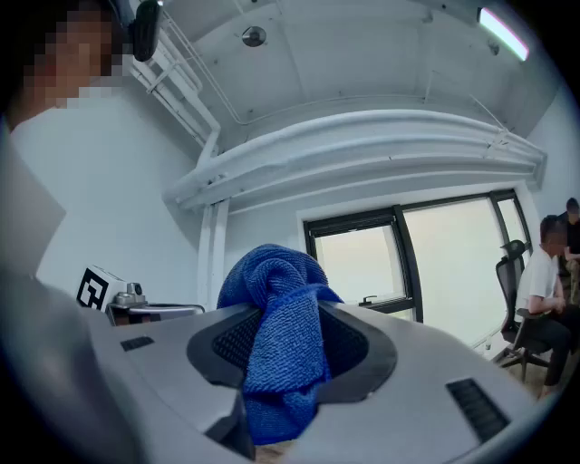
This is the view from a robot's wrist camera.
Estimate the camera's range to the cloth located at <277, 334>. Tell me briefly.
=> Roughly 0.072 m from the viewpoint.
Estimate the camera's range to the surface at <253, 113>. Tell me briefly.
=> Roughly 1.441 m from the viewpoint.
Estimate the camera's range to the surface at <356, 251>. Tell me briefly.
=> Roughly 1.247 m from the viewpoint.
